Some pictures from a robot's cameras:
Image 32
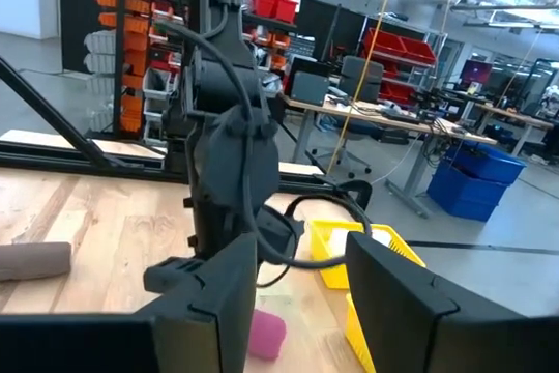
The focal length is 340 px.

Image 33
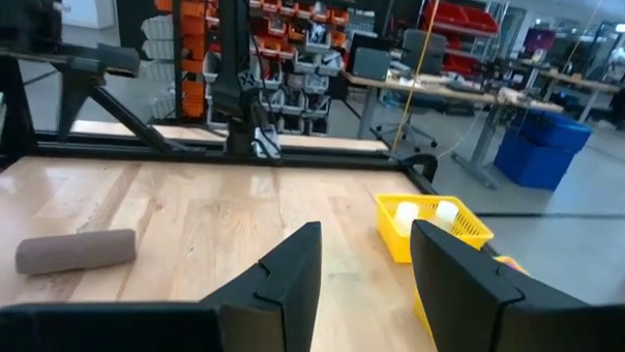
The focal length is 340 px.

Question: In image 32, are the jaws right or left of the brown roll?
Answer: right

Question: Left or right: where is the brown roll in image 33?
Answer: left

